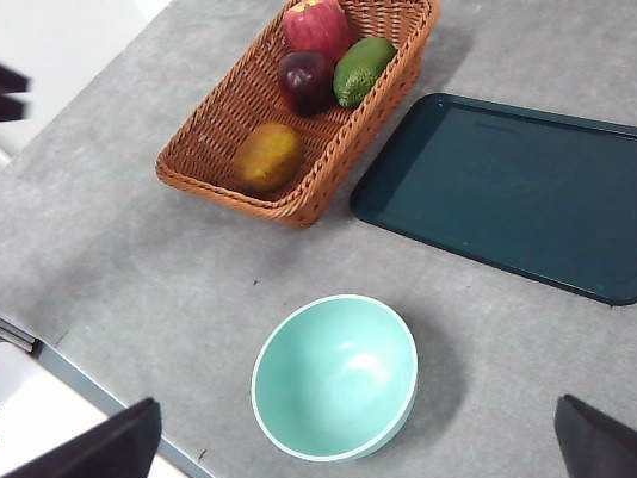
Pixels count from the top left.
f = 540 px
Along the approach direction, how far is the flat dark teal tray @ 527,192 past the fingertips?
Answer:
About 13.7 in.
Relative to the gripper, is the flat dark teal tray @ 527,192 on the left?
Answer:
No.
